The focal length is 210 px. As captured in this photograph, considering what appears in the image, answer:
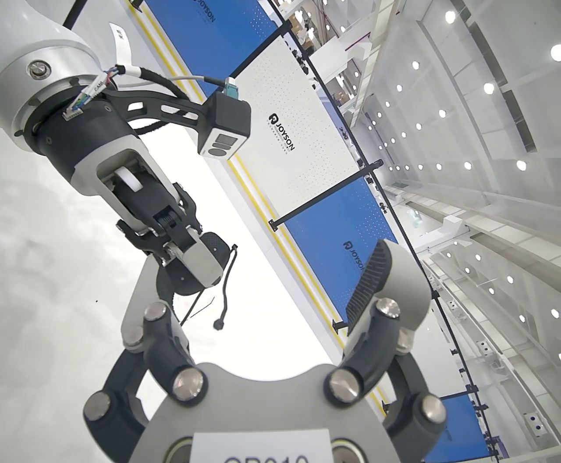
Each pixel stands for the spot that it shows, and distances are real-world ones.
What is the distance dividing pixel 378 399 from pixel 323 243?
2401 mm

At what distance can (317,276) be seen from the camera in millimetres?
2114

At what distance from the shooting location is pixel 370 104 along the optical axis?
18.694ft

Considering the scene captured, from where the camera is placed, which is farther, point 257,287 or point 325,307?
point 325,307

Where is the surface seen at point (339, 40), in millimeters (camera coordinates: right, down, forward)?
(1276, -3606, 4056)

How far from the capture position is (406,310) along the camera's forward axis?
0.251ft

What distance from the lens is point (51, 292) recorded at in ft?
0.726

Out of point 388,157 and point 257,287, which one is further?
point 388,157

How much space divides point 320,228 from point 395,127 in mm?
5439

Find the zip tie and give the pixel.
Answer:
(225, 281)

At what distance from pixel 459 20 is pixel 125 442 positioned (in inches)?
211.37

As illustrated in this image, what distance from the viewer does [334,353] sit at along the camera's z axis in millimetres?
2277

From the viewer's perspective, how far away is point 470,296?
460.5 cm

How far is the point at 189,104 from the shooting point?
18.2 centimetres

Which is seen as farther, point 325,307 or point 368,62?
point 368,62

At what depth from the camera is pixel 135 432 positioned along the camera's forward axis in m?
0.054

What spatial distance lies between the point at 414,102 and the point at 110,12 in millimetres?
5669

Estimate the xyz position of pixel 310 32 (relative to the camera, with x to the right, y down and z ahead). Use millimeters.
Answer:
(788, -4191, 4514)
